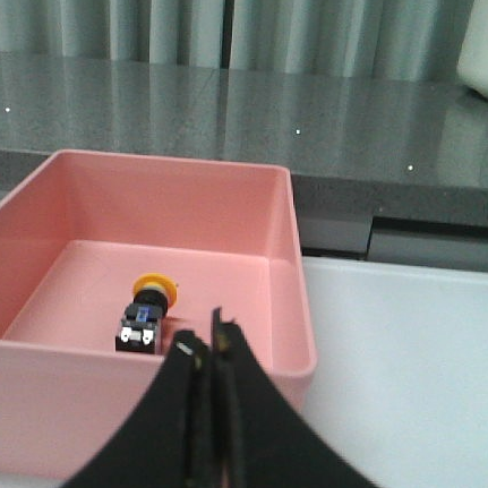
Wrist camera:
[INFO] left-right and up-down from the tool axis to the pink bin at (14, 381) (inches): 4 left and 5 down
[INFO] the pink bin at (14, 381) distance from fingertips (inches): 9
